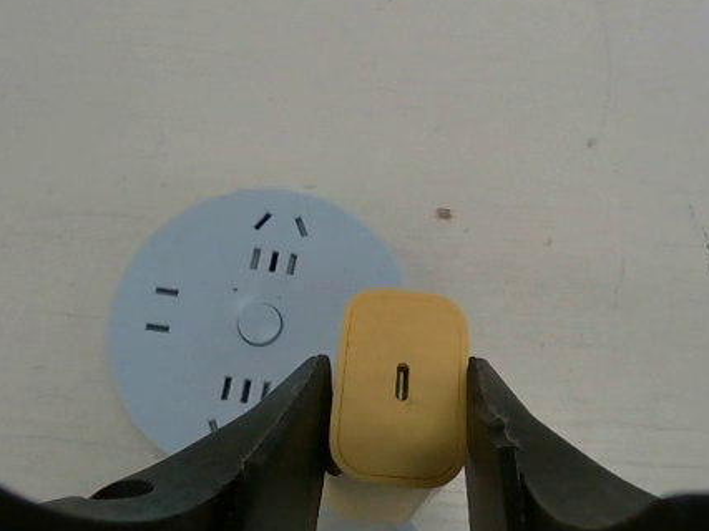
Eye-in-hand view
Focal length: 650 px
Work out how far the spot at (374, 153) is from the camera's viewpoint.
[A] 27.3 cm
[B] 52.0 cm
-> [A] 27.3 cm
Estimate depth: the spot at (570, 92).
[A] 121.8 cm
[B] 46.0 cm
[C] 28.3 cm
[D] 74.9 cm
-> [C] 28.3 cm
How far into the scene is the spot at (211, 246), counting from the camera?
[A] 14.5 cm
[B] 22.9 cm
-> [B] 22.9 cm
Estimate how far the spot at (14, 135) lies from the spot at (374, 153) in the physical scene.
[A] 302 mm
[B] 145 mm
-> [B] 145 mm
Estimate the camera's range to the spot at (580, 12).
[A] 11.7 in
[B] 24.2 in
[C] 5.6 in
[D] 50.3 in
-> [A] 11.7 in
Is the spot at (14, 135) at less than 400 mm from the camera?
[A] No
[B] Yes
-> [B] Yes
